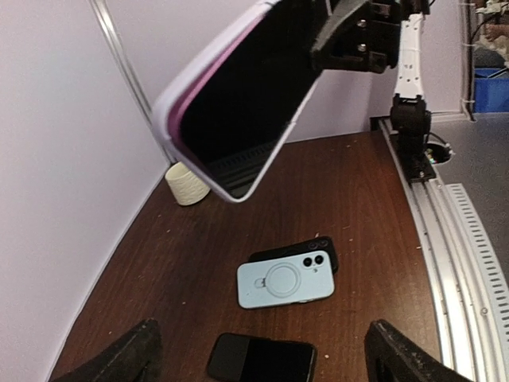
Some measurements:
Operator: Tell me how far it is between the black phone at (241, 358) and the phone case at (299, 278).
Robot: 14.9 centimetres
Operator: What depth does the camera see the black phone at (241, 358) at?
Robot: 33.2 centimetres
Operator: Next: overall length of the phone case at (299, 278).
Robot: 15.1 centimetres
